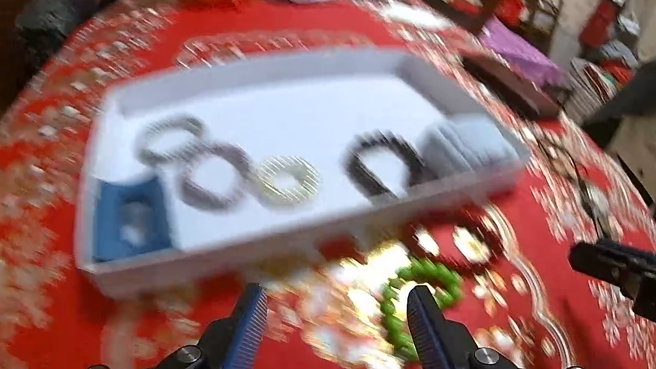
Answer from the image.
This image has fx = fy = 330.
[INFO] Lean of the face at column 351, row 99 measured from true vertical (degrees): 89
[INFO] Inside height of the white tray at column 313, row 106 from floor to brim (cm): 3.2
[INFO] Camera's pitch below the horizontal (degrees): 45
